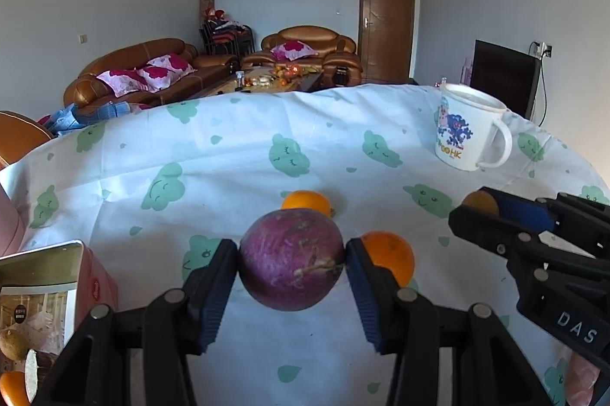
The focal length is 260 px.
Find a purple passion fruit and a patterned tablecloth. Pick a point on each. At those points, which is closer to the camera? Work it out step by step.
Purple passion fruit: at (291, 259), depth ≈ 9.7 cm
Patterned tablecloth: at (221, 159), depth ≈ 29.5 cm
Depths: 9.7 < 29.5
Closer to the camera: purple passion fruit
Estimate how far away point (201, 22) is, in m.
3.628
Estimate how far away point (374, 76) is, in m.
3.877
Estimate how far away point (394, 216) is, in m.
0.226
